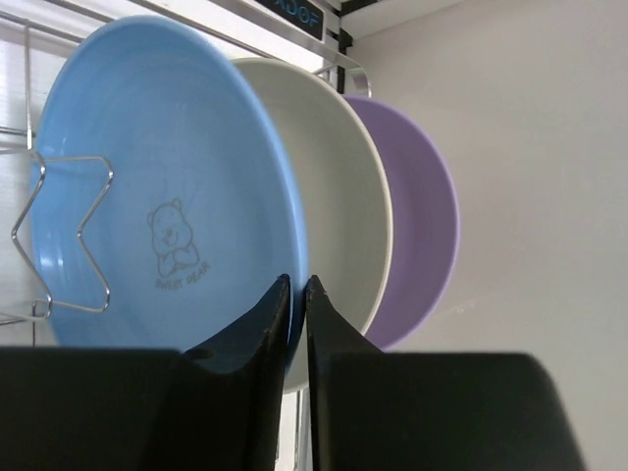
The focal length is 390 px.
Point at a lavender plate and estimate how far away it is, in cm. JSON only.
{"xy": [419, 181], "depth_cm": 26.6}
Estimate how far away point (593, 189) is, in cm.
35.9
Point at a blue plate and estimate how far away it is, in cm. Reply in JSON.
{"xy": [197, 226], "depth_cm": 18.2}
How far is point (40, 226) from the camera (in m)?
0.218
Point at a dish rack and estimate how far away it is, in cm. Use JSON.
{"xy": [21, 29], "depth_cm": 22.8}
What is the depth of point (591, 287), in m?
0.360
